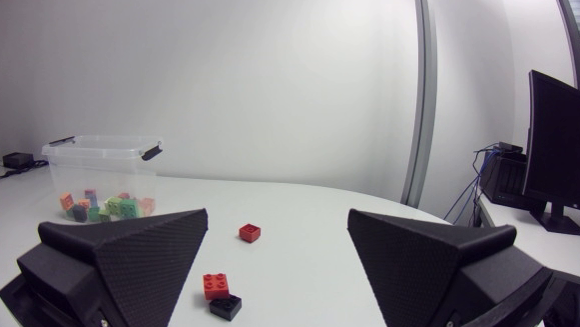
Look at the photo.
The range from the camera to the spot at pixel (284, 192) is 28 inches.
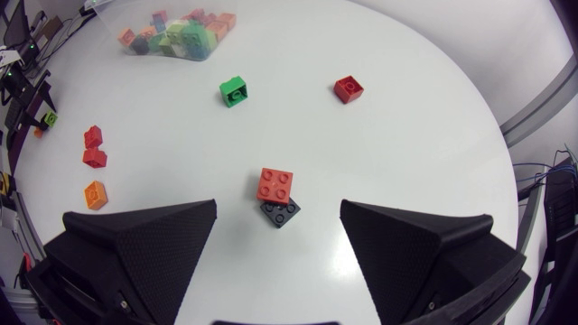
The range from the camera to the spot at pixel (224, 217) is 9 inches.
